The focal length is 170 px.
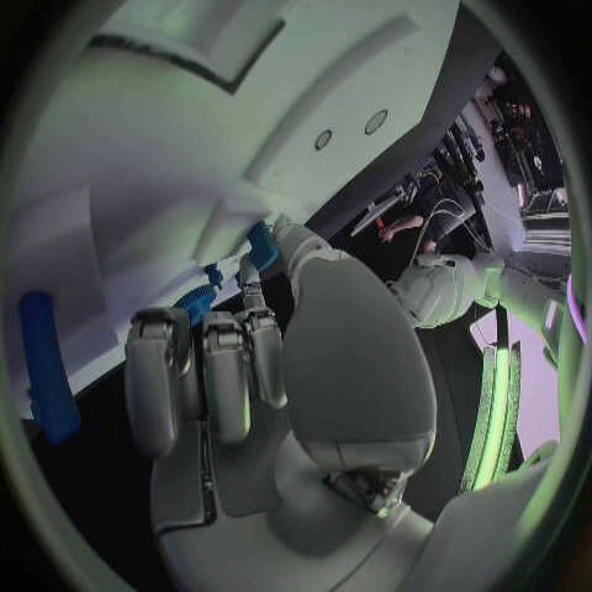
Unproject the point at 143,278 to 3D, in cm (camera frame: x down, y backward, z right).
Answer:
(-0.9, -7.9, -9.2)

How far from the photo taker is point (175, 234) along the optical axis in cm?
7.7

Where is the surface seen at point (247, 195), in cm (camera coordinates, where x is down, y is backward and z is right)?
(-5.0, -9.4, -2.7)

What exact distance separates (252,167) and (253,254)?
0.056m

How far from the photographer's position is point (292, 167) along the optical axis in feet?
0.301

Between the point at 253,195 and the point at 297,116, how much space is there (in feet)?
0.158

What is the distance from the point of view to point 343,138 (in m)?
0.092

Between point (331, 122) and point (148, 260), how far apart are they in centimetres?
11.9

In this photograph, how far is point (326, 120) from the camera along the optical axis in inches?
2.68

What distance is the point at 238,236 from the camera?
12.2cm

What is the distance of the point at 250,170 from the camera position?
78mm

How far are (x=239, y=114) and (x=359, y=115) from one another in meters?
0.075

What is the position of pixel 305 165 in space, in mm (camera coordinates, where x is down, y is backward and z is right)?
(-69, -98, 9)

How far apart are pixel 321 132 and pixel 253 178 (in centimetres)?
4.4

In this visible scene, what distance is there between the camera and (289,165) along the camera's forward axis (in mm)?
88

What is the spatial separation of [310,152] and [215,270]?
11.2 cm

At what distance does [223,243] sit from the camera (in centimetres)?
11.5

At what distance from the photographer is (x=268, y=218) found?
13.1 cm
